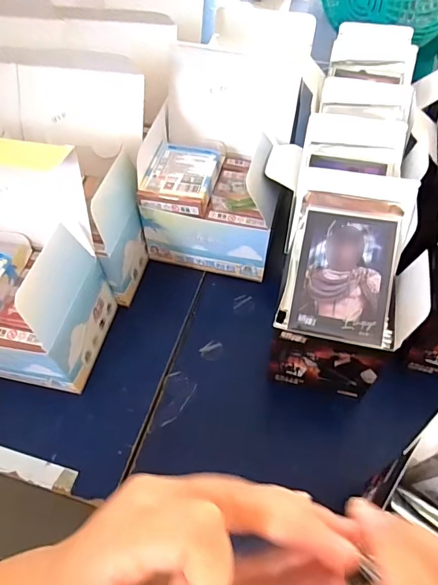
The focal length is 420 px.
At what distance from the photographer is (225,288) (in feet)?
1.56

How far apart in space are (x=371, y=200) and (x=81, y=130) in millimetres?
294

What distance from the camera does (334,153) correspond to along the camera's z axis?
39.8 cm

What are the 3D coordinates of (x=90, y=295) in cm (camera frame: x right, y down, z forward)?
(-11.9, 0.3, 38.8)

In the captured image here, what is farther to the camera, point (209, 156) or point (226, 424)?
point (209, 156)

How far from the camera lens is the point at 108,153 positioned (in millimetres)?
432

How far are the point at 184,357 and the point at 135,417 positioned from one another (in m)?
0.08

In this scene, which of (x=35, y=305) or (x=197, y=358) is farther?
(x=197, y=358)

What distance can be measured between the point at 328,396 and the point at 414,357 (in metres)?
0.09

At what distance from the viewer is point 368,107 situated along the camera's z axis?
0.44 metres

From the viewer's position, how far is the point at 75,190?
0.35 metres

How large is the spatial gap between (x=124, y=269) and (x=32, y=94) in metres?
0.20

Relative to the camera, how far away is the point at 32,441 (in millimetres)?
382

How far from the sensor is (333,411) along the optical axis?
39.6cm

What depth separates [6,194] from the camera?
372 millimetres

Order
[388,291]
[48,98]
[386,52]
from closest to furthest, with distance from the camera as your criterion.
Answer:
[388,291]
[48,98]
[386,52]

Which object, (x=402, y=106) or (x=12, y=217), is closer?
(x=12, y=217)

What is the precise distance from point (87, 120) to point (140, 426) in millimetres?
308

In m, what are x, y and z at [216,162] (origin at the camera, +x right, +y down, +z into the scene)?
(-0.003, -0.134, 0.435)

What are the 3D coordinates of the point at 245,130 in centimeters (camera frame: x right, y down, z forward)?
(2.8, -17.4, 45.4)

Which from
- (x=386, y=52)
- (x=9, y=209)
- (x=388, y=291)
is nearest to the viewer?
(x=388, y=291)

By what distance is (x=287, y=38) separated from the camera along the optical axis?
0.57 meters

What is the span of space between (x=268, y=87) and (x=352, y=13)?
285mm
